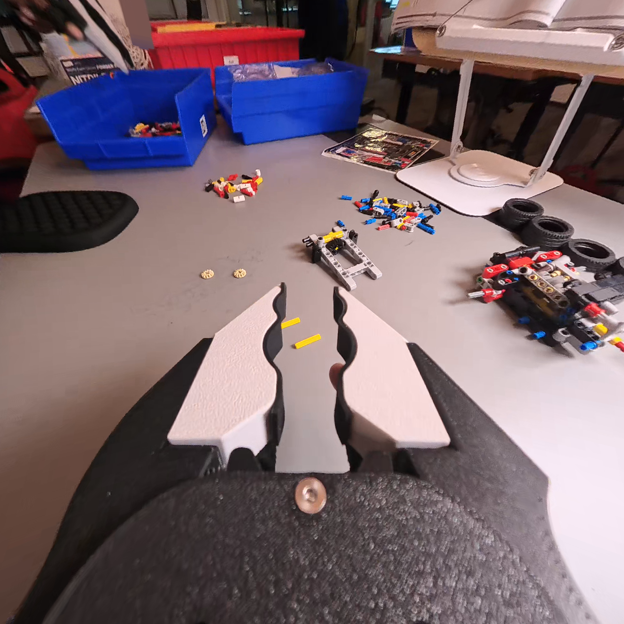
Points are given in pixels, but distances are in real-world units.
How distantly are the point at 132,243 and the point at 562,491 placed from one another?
1.489 ft

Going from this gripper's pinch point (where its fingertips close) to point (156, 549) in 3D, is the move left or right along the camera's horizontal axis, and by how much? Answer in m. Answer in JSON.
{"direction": "left", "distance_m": 0.025}

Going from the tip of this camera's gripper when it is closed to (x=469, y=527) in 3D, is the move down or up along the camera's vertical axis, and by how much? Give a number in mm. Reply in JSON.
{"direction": "down", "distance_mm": 52}

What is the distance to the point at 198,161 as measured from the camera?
500 millimetres

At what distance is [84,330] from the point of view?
0.240m

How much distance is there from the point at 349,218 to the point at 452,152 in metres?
0.269

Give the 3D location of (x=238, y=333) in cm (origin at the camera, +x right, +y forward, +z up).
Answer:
(-2.7, 9.7, -0.8)

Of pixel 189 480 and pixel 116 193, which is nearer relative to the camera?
pixel 189 480

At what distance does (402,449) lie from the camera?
62 mm

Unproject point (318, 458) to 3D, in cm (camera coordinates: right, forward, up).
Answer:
(0.4, 16.9, -9.5)

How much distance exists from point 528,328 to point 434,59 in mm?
1970

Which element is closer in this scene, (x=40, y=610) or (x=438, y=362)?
(x=40, y=610)

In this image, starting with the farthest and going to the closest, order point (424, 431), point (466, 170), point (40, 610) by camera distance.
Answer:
point (466, 170) > point (424, 431) > point (40, 610)

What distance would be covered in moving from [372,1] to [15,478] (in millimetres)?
6516

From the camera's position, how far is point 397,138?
561mm

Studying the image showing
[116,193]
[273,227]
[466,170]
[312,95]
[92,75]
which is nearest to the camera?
[273,227]

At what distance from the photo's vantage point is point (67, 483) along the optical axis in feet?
0.533

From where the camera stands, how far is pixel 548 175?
0.423m

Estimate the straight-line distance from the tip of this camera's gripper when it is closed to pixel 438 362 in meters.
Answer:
0.131

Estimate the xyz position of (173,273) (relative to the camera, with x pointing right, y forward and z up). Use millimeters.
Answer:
(-154, 290, 43)

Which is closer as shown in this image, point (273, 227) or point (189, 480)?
point (189, 480)

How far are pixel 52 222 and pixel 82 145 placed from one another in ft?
0.646

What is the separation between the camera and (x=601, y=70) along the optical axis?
254mm

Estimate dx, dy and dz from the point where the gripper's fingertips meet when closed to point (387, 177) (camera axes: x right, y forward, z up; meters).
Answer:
(0.127, 0.286, 0.211)

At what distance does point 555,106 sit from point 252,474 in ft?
8.994

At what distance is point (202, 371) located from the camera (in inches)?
3.19

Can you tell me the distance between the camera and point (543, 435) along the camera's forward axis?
176mm
